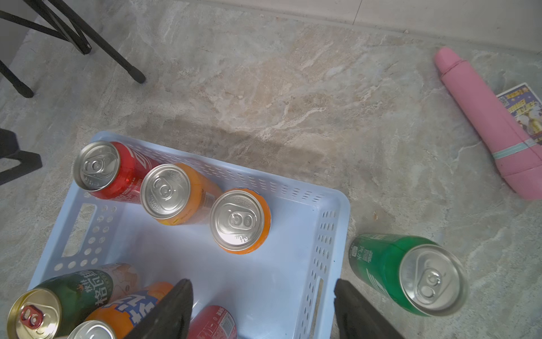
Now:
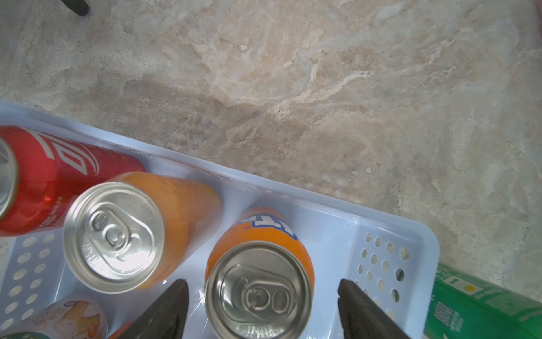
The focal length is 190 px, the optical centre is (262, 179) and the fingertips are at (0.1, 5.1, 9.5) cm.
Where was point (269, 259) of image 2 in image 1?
[242, 201]
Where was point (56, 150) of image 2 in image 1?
[134, 154]
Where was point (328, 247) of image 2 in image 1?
[299, 226]
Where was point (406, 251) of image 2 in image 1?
[334, 212]
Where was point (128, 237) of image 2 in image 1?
[172, 191]
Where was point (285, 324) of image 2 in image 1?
[250, 233]
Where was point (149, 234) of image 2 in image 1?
[182, 191]
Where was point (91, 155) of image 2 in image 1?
[147, 159]
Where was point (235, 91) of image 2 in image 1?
[234, 124]
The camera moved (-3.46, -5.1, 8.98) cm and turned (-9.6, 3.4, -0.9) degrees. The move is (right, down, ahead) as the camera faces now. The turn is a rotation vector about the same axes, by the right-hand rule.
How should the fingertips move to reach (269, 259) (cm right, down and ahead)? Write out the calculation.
Match in image 1: (242, 201)
Lens distortion: small
Corrected for the turn = (242, 201) rotated by (9.6, -3.4, 0.9) degrees = (231, 169)
Shift in y = 169 − 259 = -90 px
Pixels from centre = 169 − 179 = -10 px
Depth = (focal length × move down − pixels from centre × move ahead) / shift = (190 × (-5.1) − (-10) × 8.98) / (-90) = (-969 − (-89.8)) / (-90) = -879.2 / (-90) = 9.8 cm
Right of the camera ≈ 0.3 cm
Down from the camera ≈ 3.8 cm
Offset = (right, down, depth) − fingertips = (0.3, 3.8, 9.8) − (0.1, 5.1, 9.5) = (0.2, -1.3, 0.3) cm
Between the fingers? maybe
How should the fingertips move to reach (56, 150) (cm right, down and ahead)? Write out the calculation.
Match in image 1: (134, 154)
Lens distortion: small
Corrected for the turn = (134, 154) rotated by (9.6, -3.4, 0.9) degrees = (112, 116)
Shift in x = 112 − 56 = 56 px
Pixels from centre = 112 − 262 = -150 px
Depth = (focal length × move right − pixels from centre × move ahead) / shift = (190 × (-3.46) − (-150) × 8.98) / 56 = (-657.4 − (-1347)) / 56 = 689.6 / 56 = 12.3 cm
Right of the camera = (x − centre x) × depth / focal length = (56 − 262) × 12.3 / 190 = -13.3 cm
Down from the camera = (y − centre y) × depth / focal length = (150 − 179) × 12.3 / 190 = -1.9 cm
Offset = (right, down, depth) − fingertips = (-13.3, -1.9, 12.3) − (0.1, 5.1, 9.5) = (-13.4, -7.0, 2.8) cm
Between the fingers? no
